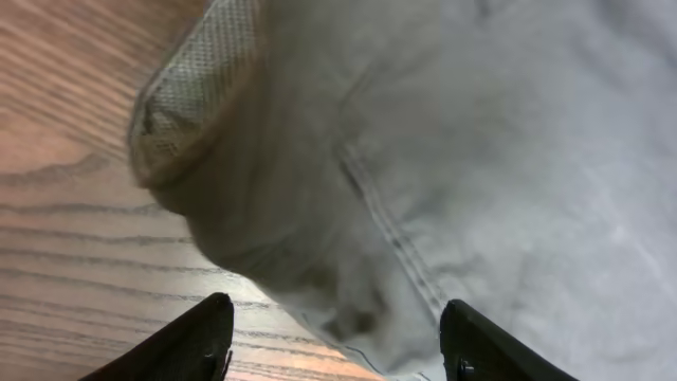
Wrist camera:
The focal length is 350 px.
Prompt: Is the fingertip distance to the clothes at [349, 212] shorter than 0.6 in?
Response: No.

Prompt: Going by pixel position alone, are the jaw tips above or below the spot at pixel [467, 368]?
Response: Above.

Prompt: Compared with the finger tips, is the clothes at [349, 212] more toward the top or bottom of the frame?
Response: Top.

